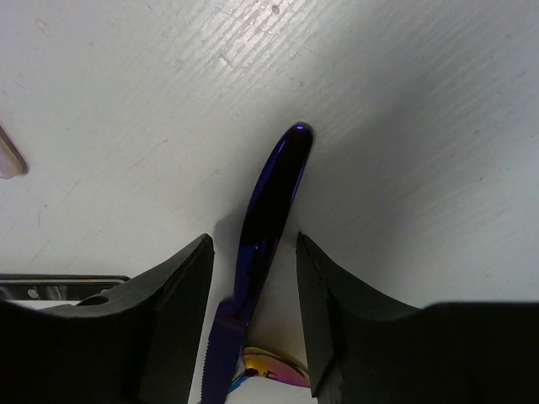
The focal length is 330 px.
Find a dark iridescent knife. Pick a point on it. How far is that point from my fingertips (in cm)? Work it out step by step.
Where the fingertips would meet: at (255, 243), depth ≈ 14.9 cm
Dark iridescent knife: at (278, 183), depth ≈ 13.4 cm
Forward = object depth − fingertip depth = 13.4 − 14.9 = -1.5 cm
Right of the fingertips ≈ 1.0 cm
Down from the fingertips ≈ -2.6 cm
Straight-line distance = √(forward² + right² + down²) = √((-1.5)² + 1.0² + (-2.6)²) = 3.2 cm
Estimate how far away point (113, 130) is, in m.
0.139
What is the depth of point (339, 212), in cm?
13.9
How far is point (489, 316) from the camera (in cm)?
3.3
